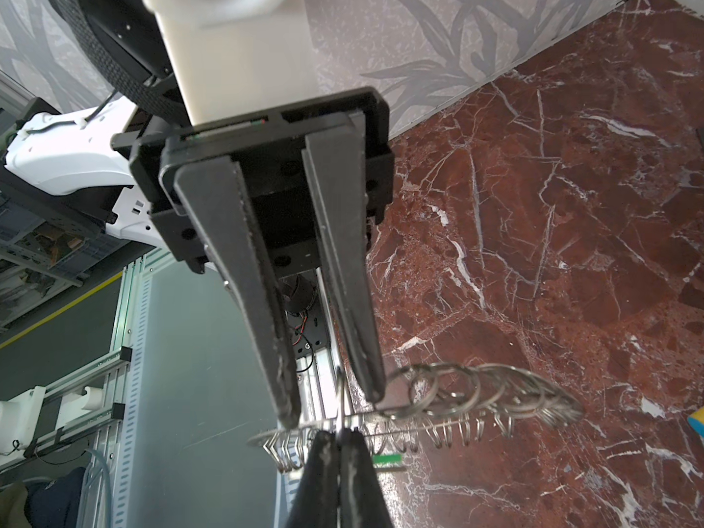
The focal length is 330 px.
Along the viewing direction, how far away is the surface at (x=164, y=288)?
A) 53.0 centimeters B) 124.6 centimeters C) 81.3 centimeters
C) 81.3 centimeters

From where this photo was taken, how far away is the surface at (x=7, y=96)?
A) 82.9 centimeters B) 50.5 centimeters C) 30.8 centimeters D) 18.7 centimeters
B) 50.5 centimeters

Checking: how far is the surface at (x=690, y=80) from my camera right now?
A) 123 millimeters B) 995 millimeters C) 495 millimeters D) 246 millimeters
C) 495 millimeters

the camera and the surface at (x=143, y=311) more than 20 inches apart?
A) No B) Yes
B) Yes

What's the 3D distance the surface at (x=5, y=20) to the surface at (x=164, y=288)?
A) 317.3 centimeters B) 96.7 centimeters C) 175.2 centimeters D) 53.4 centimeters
D) 53.4 centimeters

